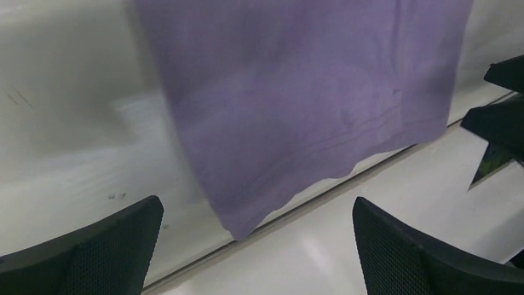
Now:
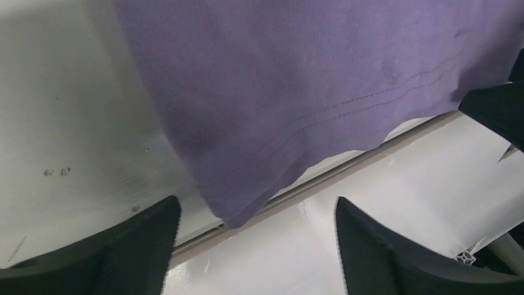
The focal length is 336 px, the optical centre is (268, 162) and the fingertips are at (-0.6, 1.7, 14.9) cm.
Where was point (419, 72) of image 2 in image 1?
[369, 119]
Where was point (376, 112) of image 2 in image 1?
[341, 148]
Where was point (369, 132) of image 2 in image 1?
[339, 163]
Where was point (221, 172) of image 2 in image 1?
[228, 197]
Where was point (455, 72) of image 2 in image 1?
[398, 118]
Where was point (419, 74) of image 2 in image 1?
[369, 120]
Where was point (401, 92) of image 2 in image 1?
[358, 133]
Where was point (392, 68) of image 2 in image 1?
[348, 117]
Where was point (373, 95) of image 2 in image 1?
[337, 136]
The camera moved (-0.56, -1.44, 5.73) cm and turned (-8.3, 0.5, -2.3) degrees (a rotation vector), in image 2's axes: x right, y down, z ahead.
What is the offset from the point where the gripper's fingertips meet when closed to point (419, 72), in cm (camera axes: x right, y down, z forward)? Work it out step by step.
Match in image 1: (369, 119)
Lens distortion: small
Corrected for the turn = (369, 119) rotated by (8.3, -0.5, 2.3) degrees = (371, 73)
Shift in x = 371 - 419 = -48 px
Pixels from centre = 371 - 268 = 103 px
Depth = (focal length × move right - pixels from centre × move ahead) / shift = (336 × (-0.56) - 103 × 5.73) / (-48) = (-188.16 - 590.19) / (-48) = -778.35 / (-48) = 16.2 cm
Right of the camera = (x - centre x) × depth / focal length = (419 - 268) × 16.2 / 336 = 7.3 cm
Down from the camera = (y - centre y) × depth / focal length = (72 - 162) × 16.2 / 336 = -4.3 cm
From the fingertips = (right, down, depth) - fingertips = (7.3, -4.3, 16.2) - (-0.6, 1.7, 14.9) = (7.9, -6.0, 1.3) cm
Would the fingertips close on that exact spot? no
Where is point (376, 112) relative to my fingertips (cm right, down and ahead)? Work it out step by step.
Match in image 1: (341, 148)
Lens distortion: small
Corrected for the turn = (341, 148) rotated by (8.3, -0.5, 2.3) degrees = (341, 102)
Shift in x = 341 - 376 = -35 px
Pixels from centre = 341 - 268 = 73 px
Depth = (focal length × move right - pixels from centre × move ahead) / shift = (336 × (-0.56) - 73 × 5.73) / (-35) = (-188.16 - 418.29) / (-35) = -606.45 / (-35) = 17.3 cm
Right of the camera = (x - centre x) × depth / focal length = (376 - 268) × 17.3 / 336 = 5.6 cm
Down from the camera = (y - centre y) × depth / focal length = (112 - 162) × 17.3 / 336 = -2.6 cm
From the fingertips = (right, down, depth) - fingertips = (5.6, -2.6, 17.3) - (-0.6, 1.7, 14.9) = (6.2, -4.3, 2.4) cm
Would the fingertips close on that exact spot? no
